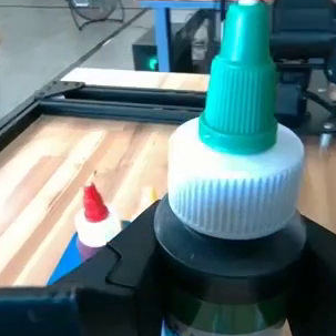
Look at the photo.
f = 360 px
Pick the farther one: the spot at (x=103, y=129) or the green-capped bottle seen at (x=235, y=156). the spot at (x=103, y=129)
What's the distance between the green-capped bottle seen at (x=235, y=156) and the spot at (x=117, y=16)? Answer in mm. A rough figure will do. 4614 millimeters
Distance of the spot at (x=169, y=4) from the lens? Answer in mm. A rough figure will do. 1400 millimeters
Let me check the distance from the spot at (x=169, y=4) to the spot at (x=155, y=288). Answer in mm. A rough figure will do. 1487 millimeters
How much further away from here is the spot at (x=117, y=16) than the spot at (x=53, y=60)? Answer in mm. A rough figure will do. 956 millimeters
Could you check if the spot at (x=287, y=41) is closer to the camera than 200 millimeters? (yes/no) no
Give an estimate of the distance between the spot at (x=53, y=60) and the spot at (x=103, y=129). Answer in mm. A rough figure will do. 3090 millimeters
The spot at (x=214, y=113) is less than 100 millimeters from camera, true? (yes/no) yes
